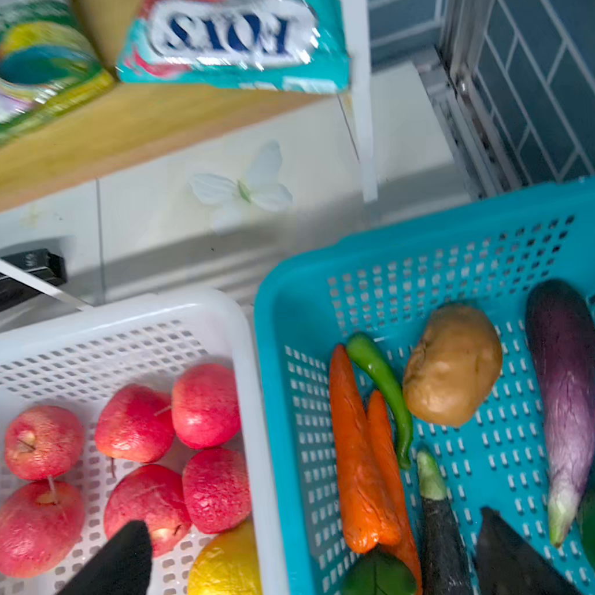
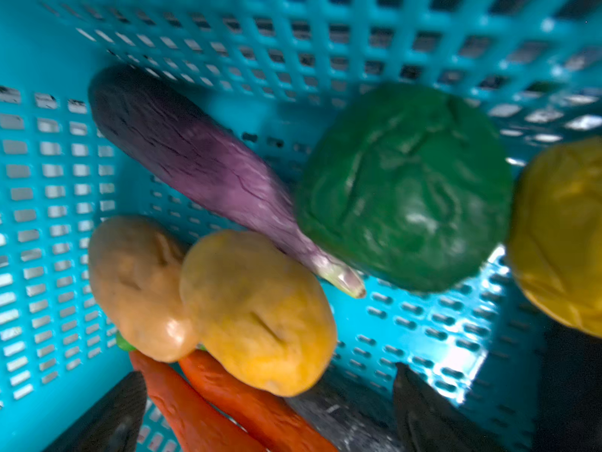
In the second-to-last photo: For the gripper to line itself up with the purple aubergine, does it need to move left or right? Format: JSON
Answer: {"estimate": "right"}
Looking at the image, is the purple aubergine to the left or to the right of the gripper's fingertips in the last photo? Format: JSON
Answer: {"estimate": "left"}
